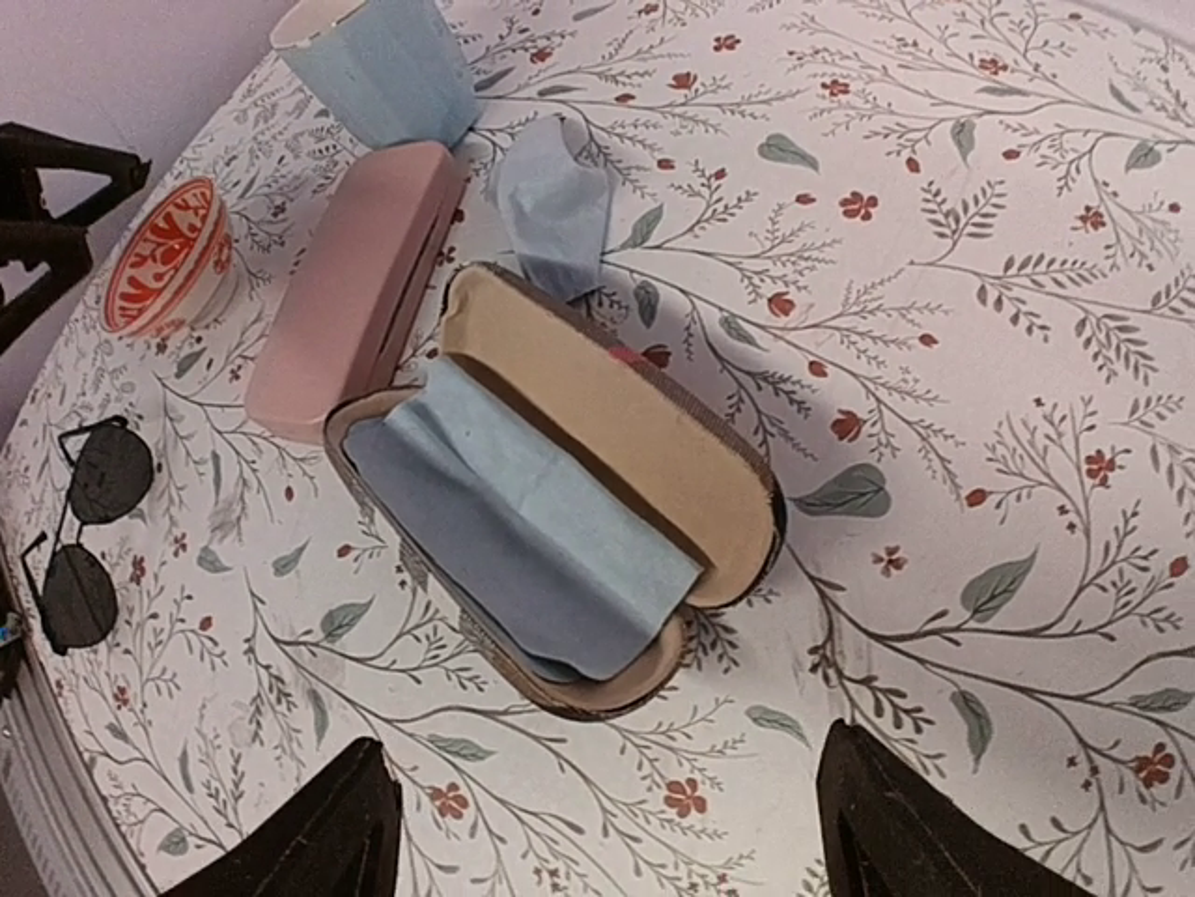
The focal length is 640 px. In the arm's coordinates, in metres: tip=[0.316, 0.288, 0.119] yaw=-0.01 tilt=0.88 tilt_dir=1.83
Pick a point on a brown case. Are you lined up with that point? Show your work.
Brown case: at (590, 393)
Going straight down, the gripper lands at: (714, 729)
Offset right in the image ~ -0.027 m
Offset up in the image ~ 0.108 m
Image right, in the arm's axes = (cos(yaw), sin(yaw)) = (cos(-0.01), sin(-0.01)) = (1.000, -0.010)
Image up, in the arm's axes = (-sin(yaw), cos(yaw)) = (0.010, 1.000)
Move = offset right * image right + offset up * image up = -0.027 * (1.000, -0.010) + 0.108 * (0.010, 1.000) = (-0.026, 0.108) m
Target = tip + move = (0.316, 0.288) + (-0.026, 0.108) = (0.290, 0.396) m
Distance to move = sqrt((-0.026)**2 + 0.108**2) = 0.111 m
Lined up (within 0.02 m)? 0.111 >= 0.02, so no
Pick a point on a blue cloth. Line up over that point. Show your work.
Blue cloth: at (574, 580)
Going straight down, the gripper lands at: (714, 729)
Offset right in the image ~ -0.042 m
Offset up in the image ~ 0.052 m
Image right, in the arm's axes = (cos(yaw), sin(yaw)) = (cos(-0.01), sin(-0.01)) = (1.000, -0.010)
Image up, in the arm's axes = (-sin(yaw), cos(yaw)) = (0.010, 1.000)
Move = offset right * image right + offset up * image up = -0.042 * (1.000, -0.010) + 0.052 * (0.010, 1.000) = (-0.041, 0.052) m
Target = tip + move = (0.316, 0.288) + (-0.041, 0.052) = (0.275, 0.340) m
Distance to move = sqrt((-0.041)**2 + 0.052**2) = 0.066 m
Lined up before moving (within 0.02 m)? 0.066 >= 0.02, so no
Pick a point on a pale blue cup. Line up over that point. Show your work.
Pale blue cup: at (383, 64)
Going straight down, the gripper lands at: (714, 729)
Offset right in the image ~ -0.117 m
Offset up in the image ~ 0.286 m
Image right, in the arm's axes = (cos(yaw), sin(yaw)) = (cos(-0.01), sin(-0.01)) = (1.000, -0.010)
Image up, in the arm's axes = (-sin(yaw), cos(yaw)) = (0.010, 1.000)
Move = offset right * image right + offset up * image up = -0.117 * (1.000, -0.010) + 0.286 * (0.010, 1.000) = (-0.114, 0.287) m
Target = tip + move = (0.316, 0.288) + (-0.114, 0.287) = (0.202, 0.575) m
Distance to move = sqrt((-0.114)**2 + 0.287**2) = 0.309 m
Lined up before moving (within 0.02 m)? 0.309 >= 0.02, so no
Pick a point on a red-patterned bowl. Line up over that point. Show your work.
Red-patterned bowl: at (172, 281)
Going straight down, the gripper lands at: (714, 729)
Offset right in the image ~ -0.263 m
Offset up in the image ~ 0.212 m
Image right, in the arm's axes = (cos(yaw), sin(yaw)) = (cos(-0.01), sin(-0.01)) = (1.000, -0.010)
Image up, in the arm's axes = (-sin(yaw), cos(yaw)) = (0.010, 1.000)
Move = offset right * image right + offset up * image up = -0.263 * (1.000, -0.010) + 0.212 * (0.010, 1.000) = (-0.261, 0.215) m
Target = tip + move = (0.316, 0.288) + (-0.261, 0.215) = (0.055, 0.503) m
Distance to move = sqrt((-0.261)**2 + 0.215**2) = 0.338 m
Lined up before moving (within 0.02 m)? 0.338 >= 0.02, so no
